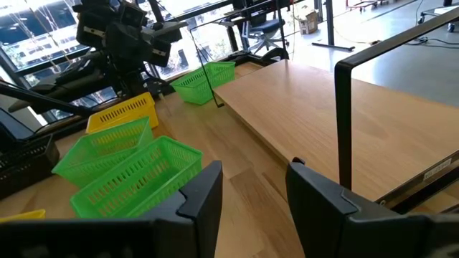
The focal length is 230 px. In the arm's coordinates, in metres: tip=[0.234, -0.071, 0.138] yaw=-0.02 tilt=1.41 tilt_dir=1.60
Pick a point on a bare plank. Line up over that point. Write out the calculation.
Bare plank: at (315, 117)
Where the gripper would land: below the image
Error right in the image ≈ 0.080 m
Error up in the image ≈ 0.204 m
Image right, in the arm's axes = (cos(yaw), sin(yaw)) = (cos(-0.02), sin(-0.02)) = (1.000, -0.020)
Image up, in the arm's axes = (-sin(yaw), cos(yaw)) = (0.020, 1.000)
Move = error right * image right + error up * image up = 0.080 * (1.000, -0.020) + 0.204 * (0.020, 1.000) = (0.084, 0.202) m
Target = tip + move = (0.234, -0.071) + (0.084, 0.202) = (0.318, 0.131) m
Distance to move = sqrt(0.084^2 + 0.202^2) = 0.219 m
Already lined up (within 0.02 m)? 0.219 >= 0.02, so no
